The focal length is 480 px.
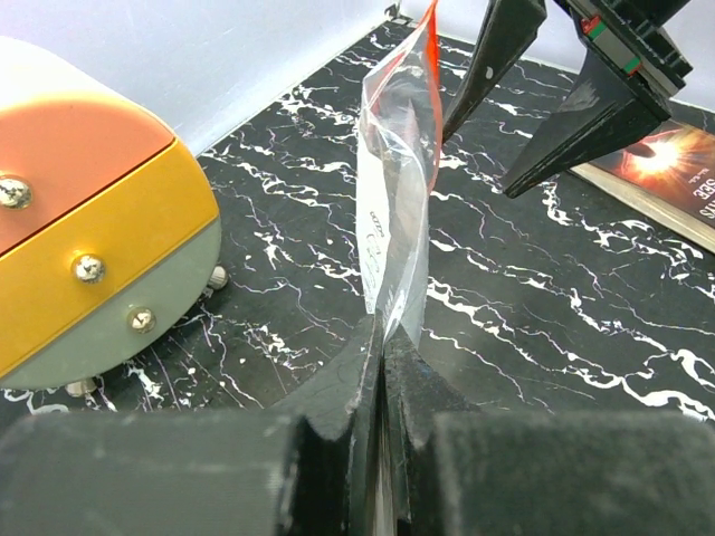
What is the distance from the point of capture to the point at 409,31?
2.528 feet

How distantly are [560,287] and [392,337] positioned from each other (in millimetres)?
359

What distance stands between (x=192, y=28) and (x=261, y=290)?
345mm

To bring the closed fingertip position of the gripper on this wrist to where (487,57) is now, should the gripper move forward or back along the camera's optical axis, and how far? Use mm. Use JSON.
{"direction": "forward", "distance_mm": 69}

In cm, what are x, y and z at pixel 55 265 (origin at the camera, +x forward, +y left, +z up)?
(35.6, 21.5, 0.2)

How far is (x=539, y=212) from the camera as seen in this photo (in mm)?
497

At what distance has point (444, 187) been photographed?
545mm

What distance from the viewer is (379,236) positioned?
0.155 metres

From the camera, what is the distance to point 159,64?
0.588 m

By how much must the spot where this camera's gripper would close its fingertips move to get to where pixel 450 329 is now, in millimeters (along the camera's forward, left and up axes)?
(285, -77, -36)

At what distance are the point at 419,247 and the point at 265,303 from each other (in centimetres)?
35.7

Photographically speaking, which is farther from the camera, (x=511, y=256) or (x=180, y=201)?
(x=511, y=256)

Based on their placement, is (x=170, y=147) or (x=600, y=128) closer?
(x=600, y=128)

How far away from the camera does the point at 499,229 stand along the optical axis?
0.493 m

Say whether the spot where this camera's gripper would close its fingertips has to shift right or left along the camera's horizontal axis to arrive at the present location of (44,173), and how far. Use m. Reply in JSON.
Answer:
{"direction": "left", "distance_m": 0.214}

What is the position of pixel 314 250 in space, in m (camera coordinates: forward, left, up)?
(0.520, 0.045, 0.018)

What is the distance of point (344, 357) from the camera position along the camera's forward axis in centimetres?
11.1

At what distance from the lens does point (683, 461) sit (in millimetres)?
30

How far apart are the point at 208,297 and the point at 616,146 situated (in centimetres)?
40.3

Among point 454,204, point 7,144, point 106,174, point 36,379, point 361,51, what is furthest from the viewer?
point 361,51

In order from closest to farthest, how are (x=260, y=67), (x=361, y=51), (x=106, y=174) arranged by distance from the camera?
(x=106, y=174), (x=260, y=67), (x=361, y=51)

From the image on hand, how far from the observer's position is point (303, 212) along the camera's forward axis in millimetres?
559

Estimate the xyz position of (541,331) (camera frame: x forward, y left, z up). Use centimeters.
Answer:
(41.6, -16.2, -5.6)

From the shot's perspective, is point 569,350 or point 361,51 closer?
point 569,350

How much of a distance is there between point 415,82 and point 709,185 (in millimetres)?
448

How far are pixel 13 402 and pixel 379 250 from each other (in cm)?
47.7

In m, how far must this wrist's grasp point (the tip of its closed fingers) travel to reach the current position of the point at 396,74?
0.090
